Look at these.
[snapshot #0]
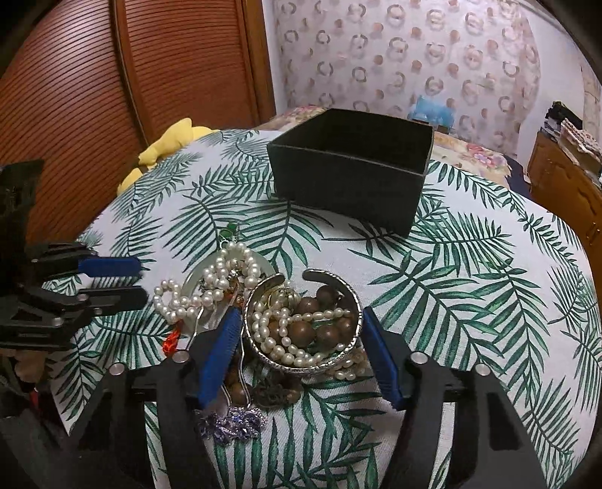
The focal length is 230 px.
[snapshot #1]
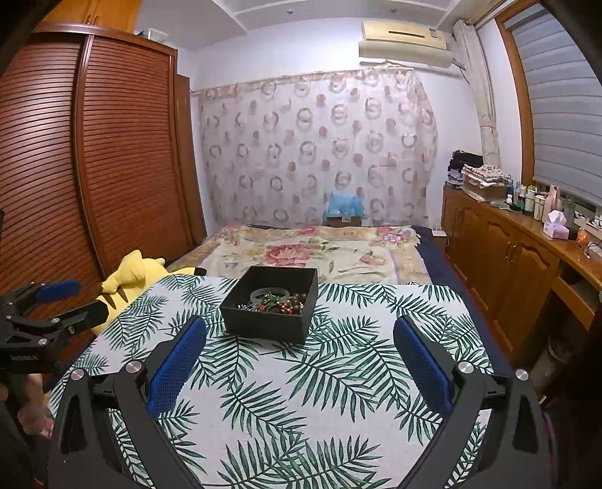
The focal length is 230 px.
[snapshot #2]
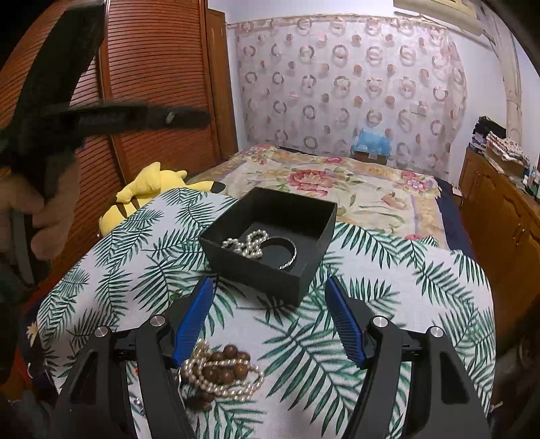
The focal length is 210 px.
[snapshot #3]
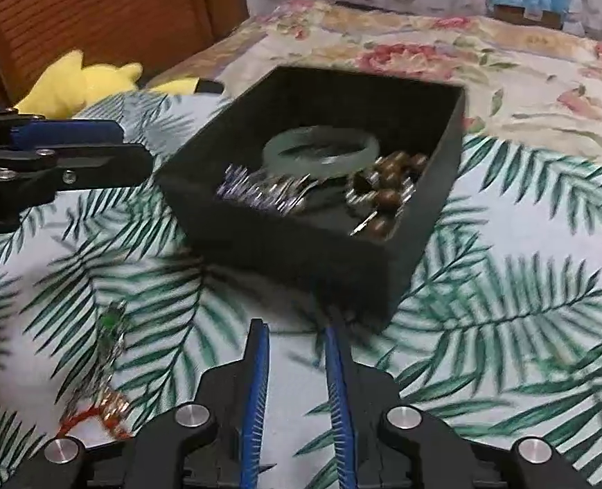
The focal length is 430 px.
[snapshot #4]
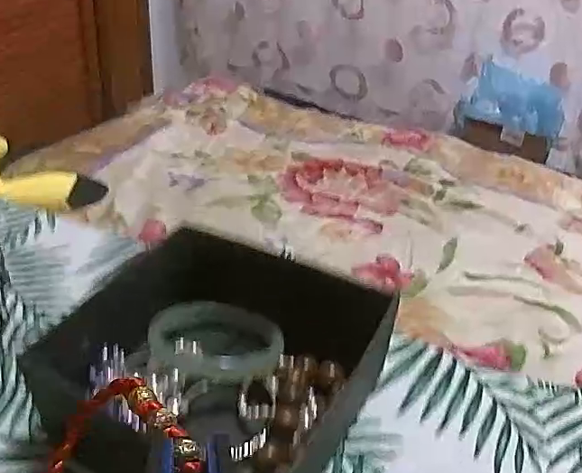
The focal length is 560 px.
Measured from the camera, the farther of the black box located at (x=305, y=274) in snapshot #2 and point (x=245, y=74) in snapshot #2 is point (x=245, y=74) in snapshot #2.
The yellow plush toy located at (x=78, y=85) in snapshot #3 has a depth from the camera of 63 cm.
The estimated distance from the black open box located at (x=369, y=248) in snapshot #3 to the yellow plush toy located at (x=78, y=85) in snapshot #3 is 69 cm.
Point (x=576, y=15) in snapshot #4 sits 162 cm from the camera.
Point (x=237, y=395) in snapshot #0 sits 10 cm from the camera.
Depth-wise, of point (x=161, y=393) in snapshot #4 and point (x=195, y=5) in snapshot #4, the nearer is point (x=161, y=393) in snapshot #4.
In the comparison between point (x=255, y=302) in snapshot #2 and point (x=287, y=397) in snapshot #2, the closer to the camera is point (x=287, y=397) in snapshot #2.
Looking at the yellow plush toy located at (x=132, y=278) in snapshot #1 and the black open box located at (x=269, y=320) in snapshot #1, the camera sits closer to the black open box.
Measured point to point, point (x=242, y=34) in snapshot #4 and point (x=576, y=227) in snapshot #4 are 155 cm apart.
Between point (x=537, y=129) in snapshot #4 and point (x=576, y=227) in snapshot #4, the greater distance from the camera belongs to point (x=537, y=129) in snapshot #4.
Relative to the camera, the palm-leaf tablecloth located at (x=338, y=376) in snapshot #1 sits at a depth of 26 cm.
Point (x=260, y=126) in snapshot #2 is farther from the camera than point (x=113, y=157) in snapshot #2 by 136 cm.
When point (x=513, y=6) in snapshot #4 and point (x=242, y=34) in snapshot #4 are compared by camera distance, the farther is point (x=242, y=34) in snapshot #4.
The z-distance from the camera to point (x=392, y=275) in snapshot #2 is 23 cm.
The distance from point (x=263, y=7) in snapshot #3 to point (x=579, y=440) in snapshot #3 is 248 cm.
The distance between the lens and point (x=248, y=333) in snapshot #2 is 19 cm.
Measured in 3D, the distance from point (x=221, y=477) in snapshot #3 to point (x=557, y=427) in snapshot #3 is 14 cm.
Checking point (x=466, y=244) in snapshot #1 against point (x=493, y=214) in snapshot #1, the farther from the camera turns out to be point (x=466, y=244) in snapshot #1.
